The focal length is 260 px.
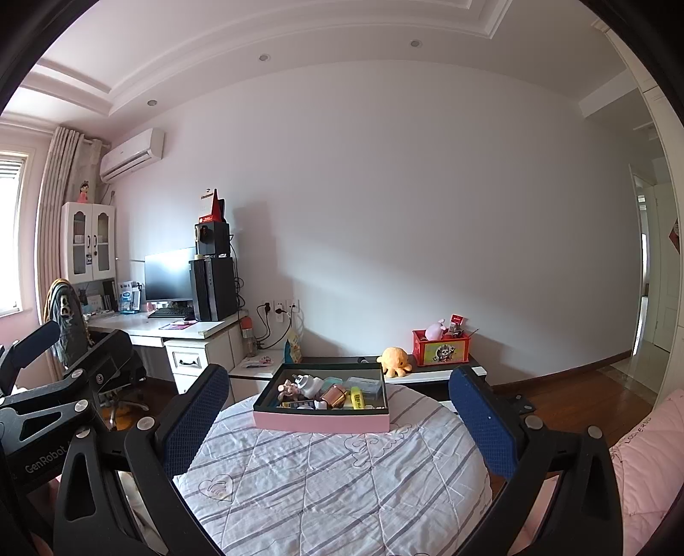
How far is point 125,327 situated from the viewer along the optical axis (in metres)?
1.303

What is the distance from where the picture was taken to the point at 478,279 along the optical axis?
1562 millimetres

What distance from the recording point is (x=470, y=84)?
1.383 metres

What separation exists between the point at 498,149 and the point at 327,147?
124.8cm

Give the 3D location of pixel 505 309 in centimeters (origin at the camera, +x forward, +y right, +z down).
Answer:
(156.0, 116.7, 10.9)

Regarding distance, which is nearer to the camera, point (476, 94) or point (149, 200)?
point (476, 94)

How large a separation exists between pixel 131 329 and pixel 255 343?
2.745ft

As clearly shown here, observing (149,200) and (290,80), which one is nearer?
(290,80)

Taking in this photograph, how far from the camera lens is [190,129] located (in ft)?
5.361

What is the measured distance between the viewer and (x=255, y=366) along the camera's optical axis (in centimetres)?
146.9

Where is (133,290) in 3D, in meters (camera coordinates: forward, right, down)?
(1.803, -1.779, -0.026)

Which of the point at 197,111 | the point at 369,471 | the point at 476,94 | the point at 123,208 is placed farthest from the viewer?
the point at 123,208

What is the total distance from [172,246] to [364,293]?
1502mm

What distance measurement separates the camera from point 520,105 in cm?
135.1

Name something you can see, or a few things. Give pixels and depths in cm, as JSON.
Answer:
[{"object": "striped quilt", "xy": [325, 483], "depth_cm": 34.3}, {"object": "pink box", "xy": [320, 421], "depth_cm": 48.1}, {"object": "copper-coloured case", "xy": [334, 395], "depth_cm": 55.4}, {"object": "small figurine", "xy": [289, 388], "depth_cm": 57.5}]

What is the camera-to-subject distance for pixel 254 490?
12.41 inches

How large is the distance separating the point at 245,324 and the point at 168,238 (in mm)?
989

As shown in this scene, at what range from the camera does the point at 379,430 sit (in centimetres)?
47.3
